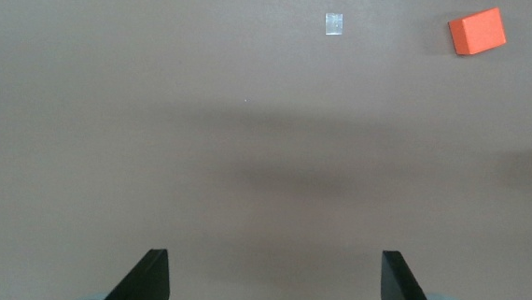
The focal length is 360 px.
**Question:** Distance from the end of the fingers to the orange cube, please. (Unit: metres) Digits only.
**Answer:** 0.442

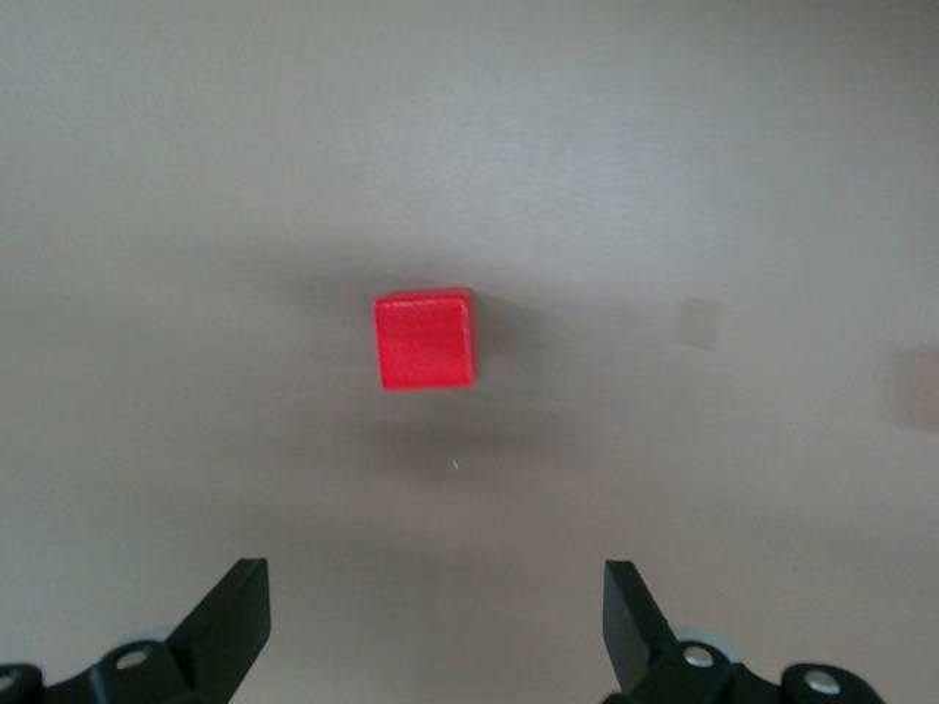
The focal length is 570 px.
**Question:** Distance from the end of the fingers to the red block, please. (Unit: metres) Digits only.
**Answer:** 0.165

